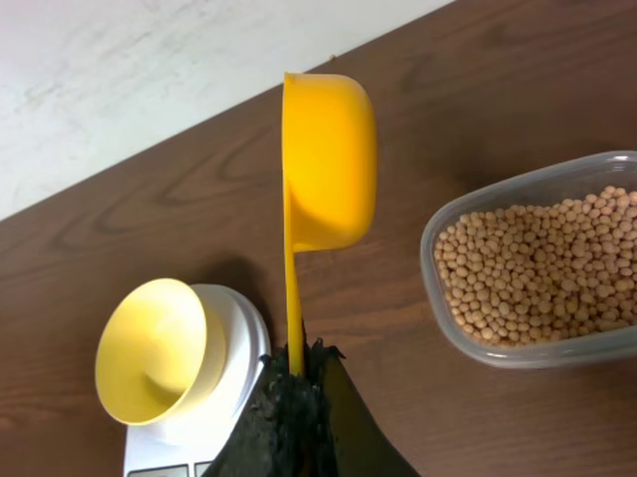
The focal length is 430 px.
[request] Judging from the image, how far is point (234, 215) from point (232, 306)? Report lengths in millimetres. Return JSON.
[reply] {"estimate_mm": 135}
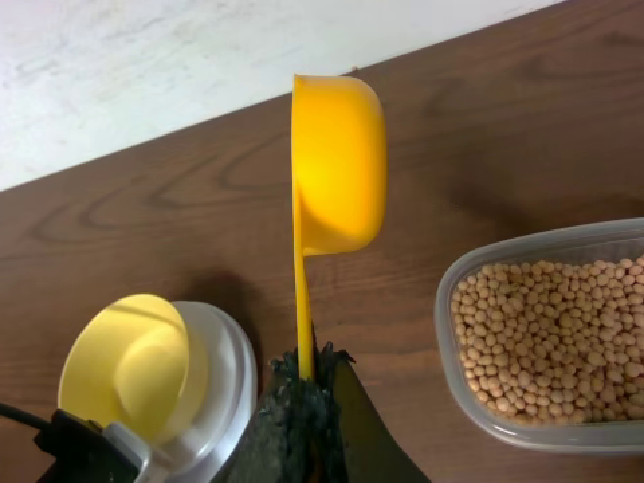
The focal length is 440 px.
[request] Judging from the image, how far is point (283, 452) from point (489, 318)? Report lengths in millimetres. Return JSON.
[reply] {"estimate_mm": 233}
